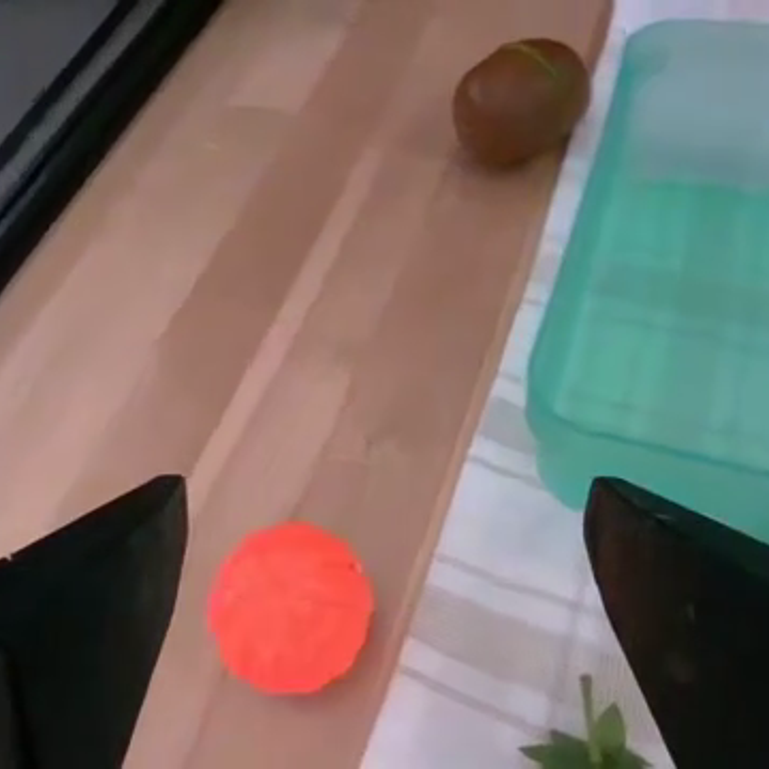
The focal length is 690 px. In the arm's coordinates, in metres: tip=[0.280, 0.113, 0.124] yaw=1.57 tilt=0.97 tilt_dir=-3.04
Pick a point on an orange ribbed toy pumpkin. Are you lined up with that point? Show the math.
Orange ribbed toy pumpkin: at (291, 597)
Spot straight below the gripper: (422, 690)
Gap right in the picture ~ -0.036 m
Gap up in the picture ~ 0.022 m
Picture right, in the arm's axes = (cos(yaw), sin(yaw)) = (cos(1.57), sin(1.57)) = (0.001, 1.000)
Picture up, in the arm's axes = (-sin(yaw), cos(yaw)) = (-1.000, 0.001)
Move = gap right * picture right + gap up * picture up = -0.036 * (0.001, 1.000) + 0.022 * (-1.000, 0.001) = (-0.022, -0.036) m
Target = tip + move = (0.280, 0.113) + (-0.022, -0.036) = (0.258, 0.077) m
Length of the move = sqrt((-0.022)**2 + (-0.036)**2) = 0.042 m
Lined up (within 0.02 m)? 0.042 >= 0.02, so no
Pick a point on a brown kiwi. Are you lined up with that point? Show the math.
Brown kiwi: at (520, 103)
Spot straight below the gripper: (422, 690)
Gap right in the picture ~ 0.064 m
Gap up in the picture ~ 0.230 m
Picture right, in the arm's axes = (cos(yaw), sin(yaw)) = (cos(1.57), sin(1.57)) = (0.001, 1.000)
Picture up, in the arm's axes = (-sin(yaw), cos(yaw)) = (-1.000, 0.001)
Move = gap right * picture right + gap up * picture up = 0.064 * (0.001, 1.000) + 0.230 * (-1.000, 0.001) = (-0.230, 0.064) m
Target = tip + move = (0.280, 0.113) + (-0.230, 0.064) = (0.050, 0.177) m
Length of the move = sqrt((-0.230)**2 + 0.064**2) = 0.239 m
Lined up (within 0.02 m)? 0.239 >= 0.02, so no
